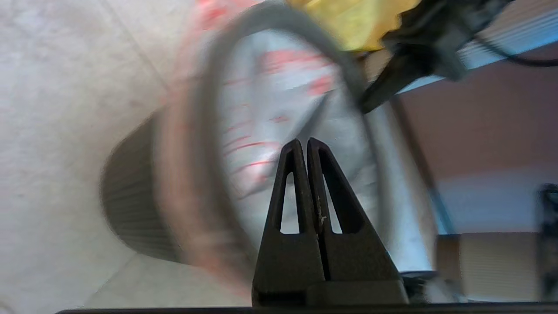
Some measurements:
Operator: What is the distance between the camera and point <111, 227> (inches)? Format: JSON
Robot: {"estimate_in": 14.1}
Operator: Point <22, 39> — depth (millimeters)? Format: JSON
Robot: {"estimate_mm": 333}
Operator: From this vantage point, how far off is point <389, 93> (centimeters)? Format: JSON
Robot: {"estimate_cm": 30.7}
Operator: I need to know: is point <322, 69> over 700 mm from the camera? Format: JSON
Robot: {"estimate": false}
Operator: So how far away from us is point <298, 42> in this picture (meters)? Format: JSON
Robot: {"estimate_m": 0.262}
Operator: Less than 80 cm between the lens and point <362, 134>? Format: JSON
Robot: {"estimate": true}
